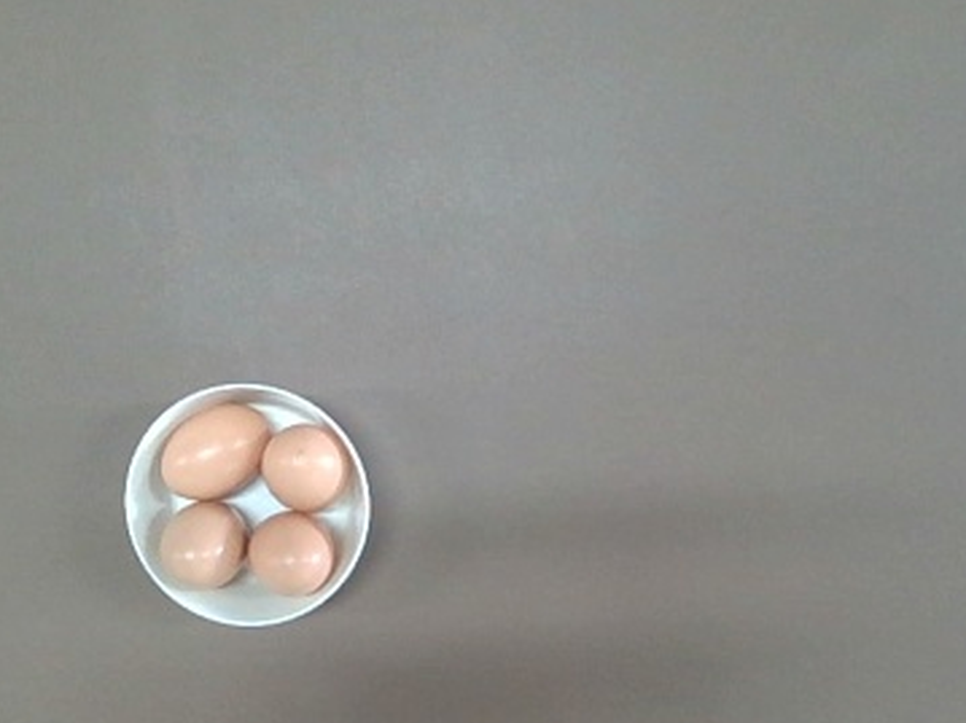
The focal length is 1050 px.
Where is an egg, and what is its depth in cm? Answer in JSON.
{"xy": [213, 452], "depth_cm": 50.7}
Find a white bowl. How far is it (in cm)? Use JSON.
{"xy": [243, 603], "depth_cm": 51.9}
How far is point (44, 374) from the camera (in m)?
0.540
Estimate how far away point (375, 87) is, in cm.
51.3
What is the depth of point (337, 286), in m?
0.530
